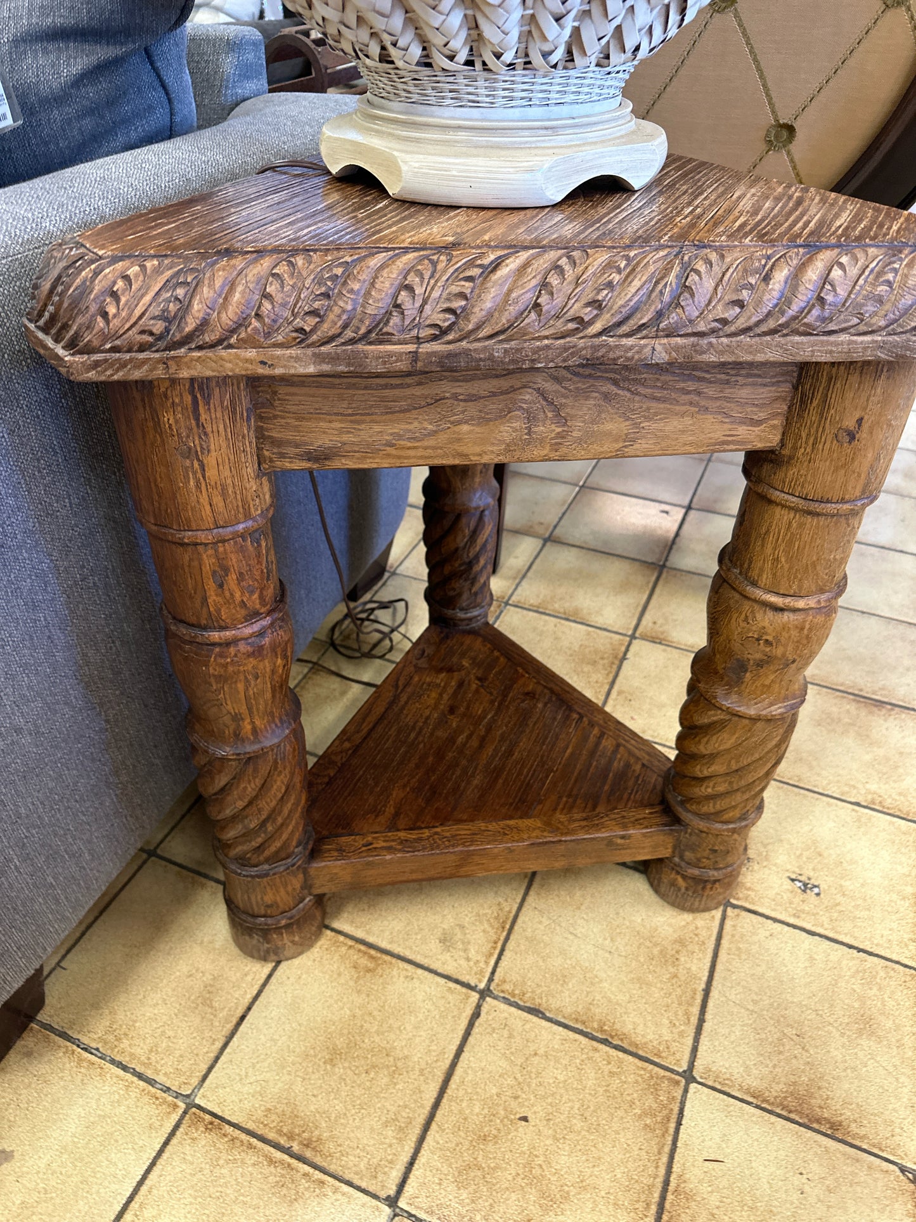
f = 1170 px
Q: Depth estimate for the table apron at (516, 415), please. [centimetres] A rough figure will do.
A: About 80 cm from the camera.
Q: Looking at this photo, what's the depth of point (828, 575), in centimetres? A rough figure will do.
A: 91 cm or so.
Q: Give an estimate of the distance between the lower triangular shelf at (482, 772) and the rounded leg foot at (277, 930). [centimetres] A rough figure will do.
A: Approximately 25 cm.
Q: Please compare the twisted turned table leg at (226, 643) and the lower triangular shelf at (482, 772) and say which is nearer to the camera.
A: The twisted turned table leg is closer.
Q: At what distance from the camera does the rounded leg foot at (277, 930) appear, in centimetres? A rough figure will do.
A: 112 cm.
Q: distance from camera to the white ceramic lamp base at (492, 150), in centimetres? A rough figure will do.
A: 81 cm or so.
